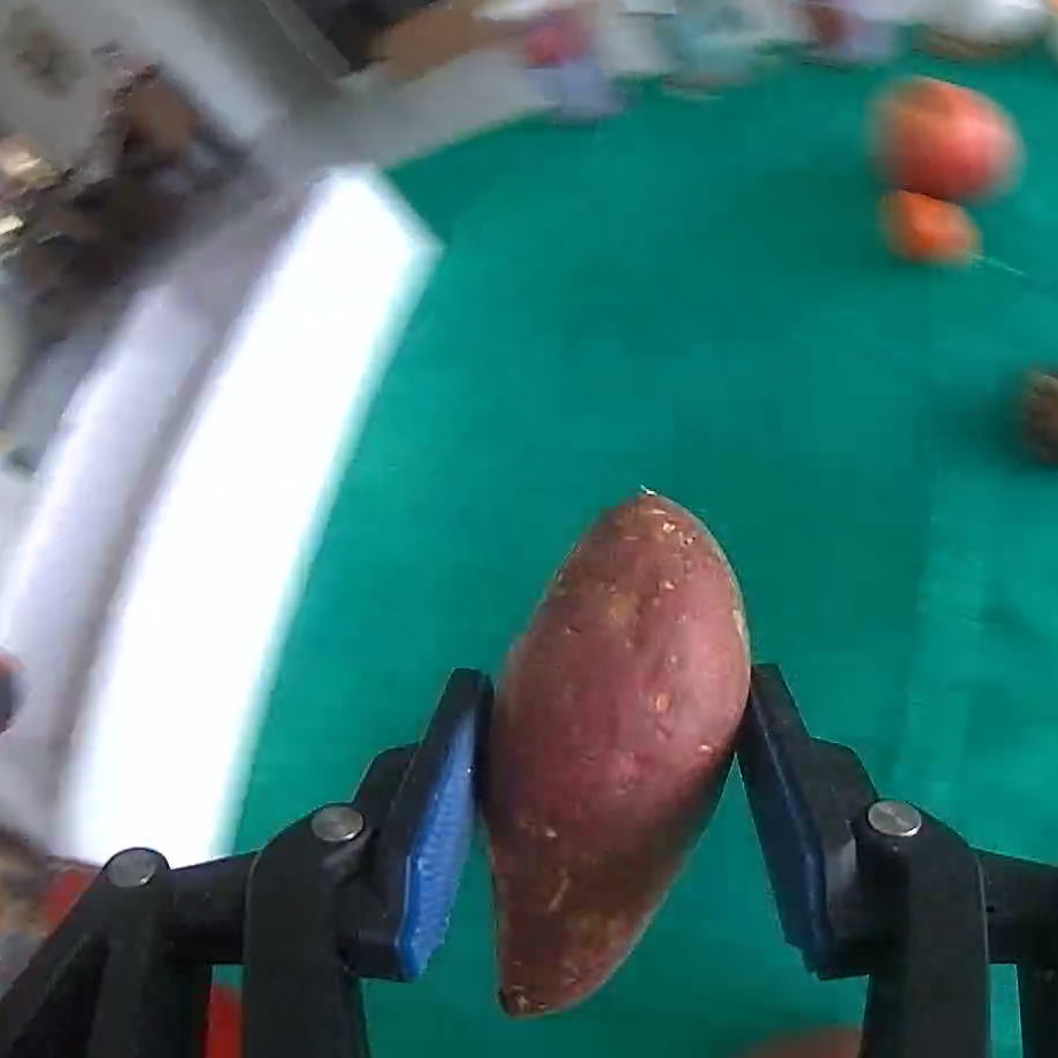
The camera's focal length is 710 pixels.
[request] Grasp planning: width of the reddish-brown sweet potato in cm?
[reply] approximately 3.6 cm
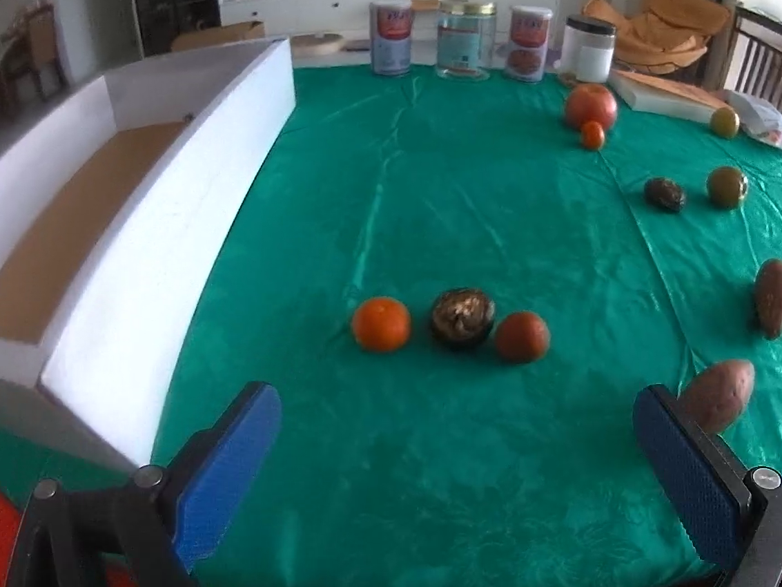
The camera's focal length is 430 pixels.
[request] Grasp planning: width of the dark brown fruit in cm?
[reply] approximately 3.8 cm
